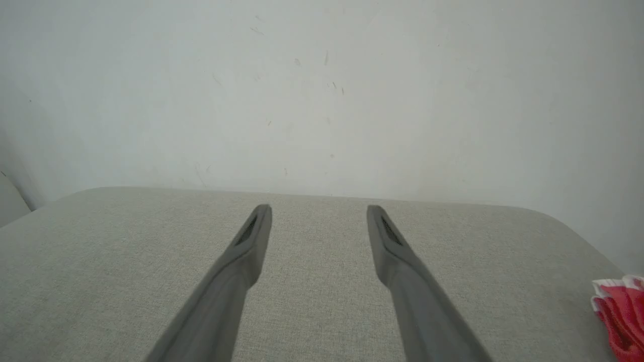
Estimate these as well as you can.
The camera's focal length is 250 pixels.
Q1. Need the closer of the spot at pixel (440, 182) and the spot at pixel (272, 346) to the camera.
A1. the spot at pixel (272, 346)

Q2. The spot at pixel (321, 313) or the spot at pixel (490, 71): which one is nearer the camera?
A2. the spot at pixel (321, 313)

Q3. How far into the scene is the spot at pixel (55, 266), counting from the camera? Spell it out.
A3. thirty-two centimetres

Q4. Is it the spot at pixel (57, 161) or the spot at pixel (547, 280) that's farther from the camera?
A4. the spot at pixel (57, 161)

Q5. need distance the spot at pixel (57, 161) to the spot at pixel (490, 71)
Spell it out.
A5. one hundred twenty-six centimetres

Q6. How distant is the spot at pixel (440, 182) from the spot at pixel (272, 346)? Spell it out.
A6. fifty-three centimetres

